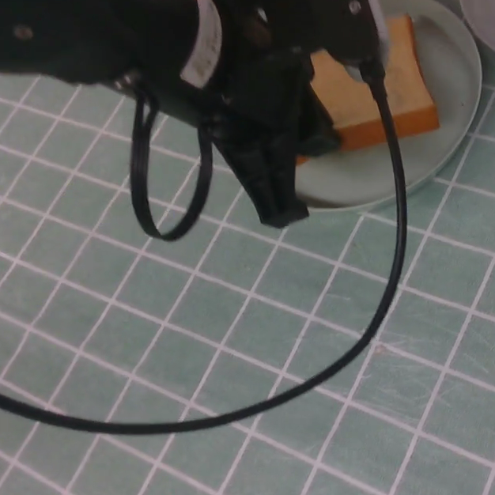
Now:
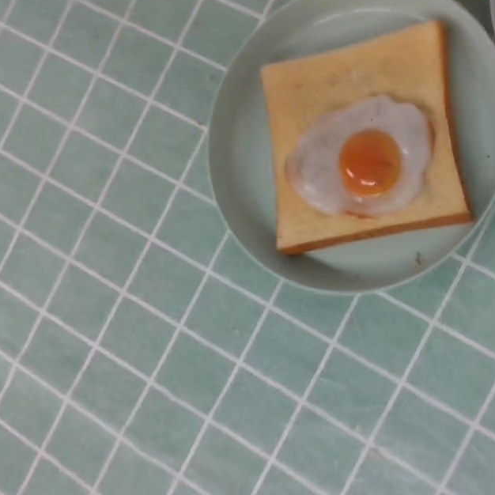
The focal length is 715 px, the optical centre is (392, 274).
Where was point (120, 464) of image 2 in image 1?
[131, 401]
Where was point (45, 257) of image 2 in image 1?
[68, 235]
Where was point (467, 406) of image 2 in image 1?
[463, 297]
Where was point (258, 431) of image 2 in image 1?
[268, 350]
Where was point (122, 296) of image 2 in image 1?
[141, 255]
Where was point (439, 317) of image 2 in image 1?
[431, 229]
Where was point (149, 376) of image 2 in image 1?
[163, 319]
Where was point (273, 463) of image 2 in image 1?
[283, 376]
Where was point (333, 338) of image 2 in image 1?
[338, 260]
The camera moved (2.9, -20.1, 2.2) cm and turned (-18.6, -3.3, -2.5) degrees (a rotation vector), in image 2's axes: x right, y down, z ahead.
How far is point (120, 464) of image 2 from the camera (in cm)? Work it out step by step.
Match in image 1: (131, 401)
Lens distortion: small
Corrected for the turn = (131, 401) rotated by (18.6, 3.3, 2.5) degrees = (177, 156)
Disparity in y = 156 - 464 = -308 px
Pixels from centre = 156 - 274 = -118 px
Depth = (focal length * move down - pixels from centre * move ahead) / disparity = (715 * (-20.1) - (-118) * 2.2) / (-308) = (-14371.5 - (-259.6)) / (-308) = -14111.9 / (-308) = 45.8 cm
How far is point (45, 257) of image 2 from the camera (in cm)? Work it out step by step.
Match in image 1: (68, 235)
Lens distortion: small
Corrected for the turn = (68, 235) rotated by (18.6, 3.3, 2.5) degrees = (101, -21)
Disparity in y = -21 - 257 = -278 px
Pixels from centre = -21 - 274 = -295 px
Depth = (focal length * move down - pixels from centre * move ahead) / disparity = (715 * (-20.1) - (-295) * 2.2) / (-278) = (-14371.5 - (-649)) / (-278) = -13722.5 / (-278) = 49.4 cm
